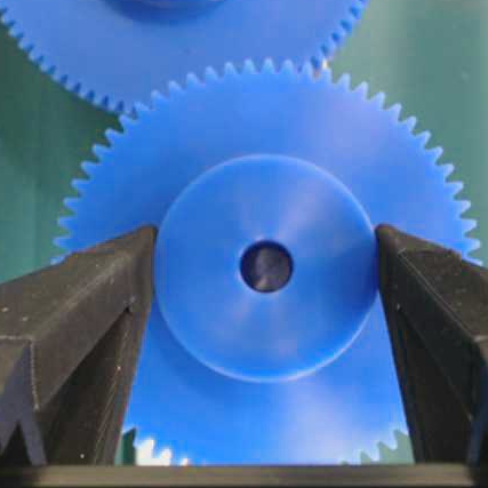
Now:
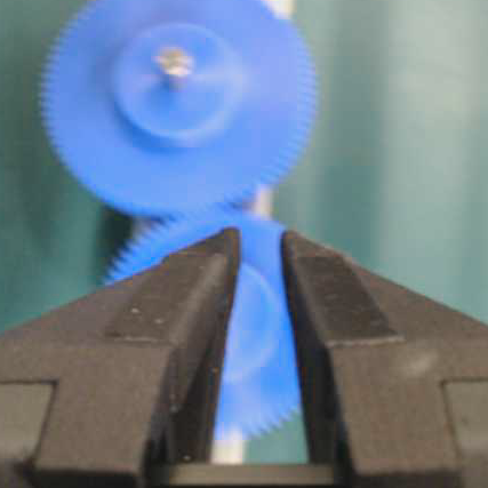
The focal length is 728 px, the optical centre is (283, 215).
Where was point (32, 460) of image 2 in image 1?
on the gripper
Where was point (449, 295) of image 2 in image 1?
out of view
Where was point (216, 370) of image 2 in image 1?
on the gripper
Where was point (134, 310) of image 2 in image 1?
on the gripper
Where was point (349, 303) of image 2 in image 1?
on the gripper
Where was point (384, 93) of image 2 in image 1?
out of view
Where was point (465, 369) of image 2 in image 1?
on the gripper
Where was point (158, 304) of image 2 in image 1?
on the gripper
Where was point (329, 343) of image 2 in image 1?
on the gripper
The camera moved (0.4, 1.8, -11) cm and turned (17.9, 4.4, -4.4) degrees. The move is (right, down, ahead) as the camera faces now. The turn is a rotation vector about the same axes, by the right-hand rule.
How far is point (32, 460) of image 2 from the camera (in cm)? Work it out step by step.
Match in image 1: it moves with the camera, so can't triangulate
Depth by eye ≈ 7.2 cm
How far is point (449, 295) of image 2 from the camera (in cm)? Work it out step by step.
Match in image 1: out of view, so can't triangulate
Depth by eye ≈ 34.2 cm
